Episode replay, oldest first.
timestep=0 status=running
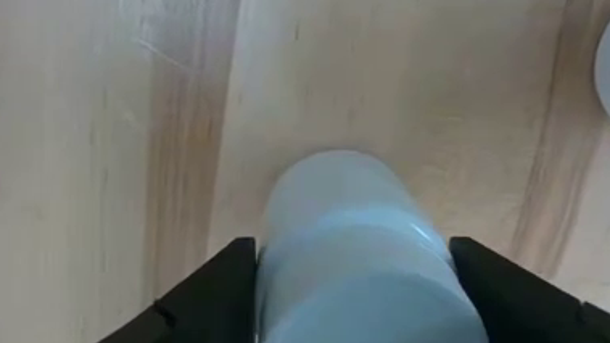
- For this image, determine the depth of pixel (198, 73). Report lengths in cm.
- 14 cm
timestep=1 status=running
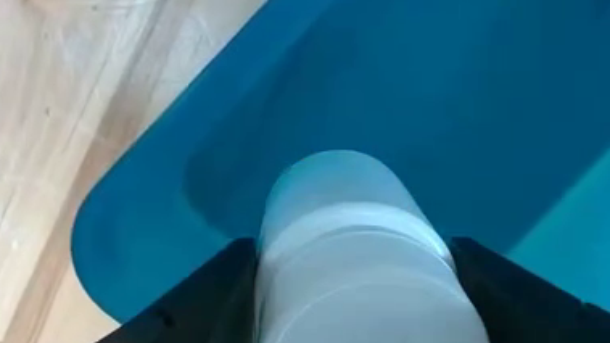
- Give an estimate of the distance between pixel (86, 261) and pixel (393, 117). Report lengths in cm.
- 11 cm
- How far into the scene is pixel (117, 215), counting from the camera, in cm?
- 17 cm
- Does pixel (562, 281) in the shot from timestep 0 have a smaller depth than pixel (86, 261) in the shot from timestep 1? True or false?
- True
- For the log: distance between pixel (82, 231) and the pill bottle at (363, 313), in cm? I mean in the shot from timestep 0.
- 10 cm
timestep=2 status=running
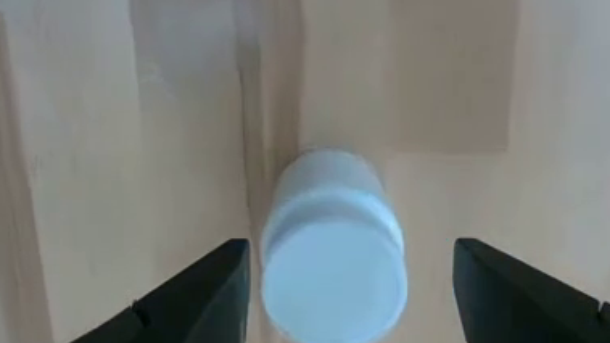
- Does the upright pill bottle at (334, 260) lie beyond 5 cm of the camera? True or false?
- True
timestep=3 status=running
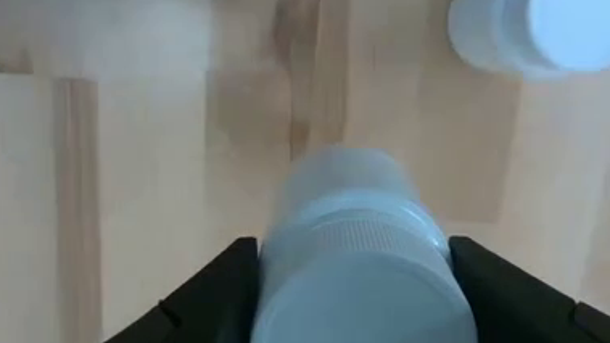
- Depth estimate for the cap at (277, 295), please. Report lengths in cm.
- 8 cm
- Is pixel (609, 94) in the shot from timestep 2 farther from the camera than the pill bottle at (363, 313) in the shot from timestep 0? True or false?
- True
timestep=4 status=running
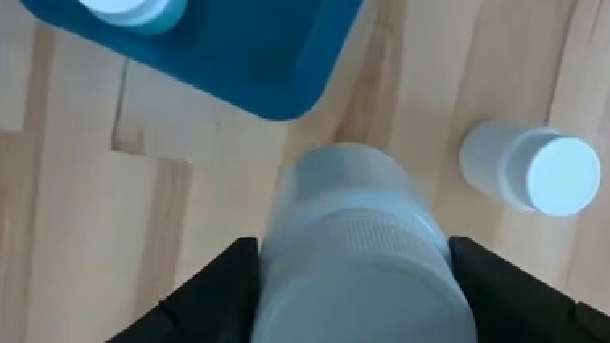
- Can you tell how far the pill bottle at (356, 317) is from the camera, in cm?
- 8 cm
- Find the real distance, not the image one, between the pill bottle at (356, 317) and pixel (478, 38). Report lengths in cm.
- 24 cm
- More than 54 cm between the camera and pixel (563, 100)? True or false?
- False
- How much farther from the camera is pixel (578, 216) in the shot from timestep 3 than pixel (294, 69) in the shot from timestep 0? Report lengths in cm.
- 10 cm
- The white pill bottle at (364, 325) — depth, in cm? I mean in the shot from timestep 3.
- 8 cm
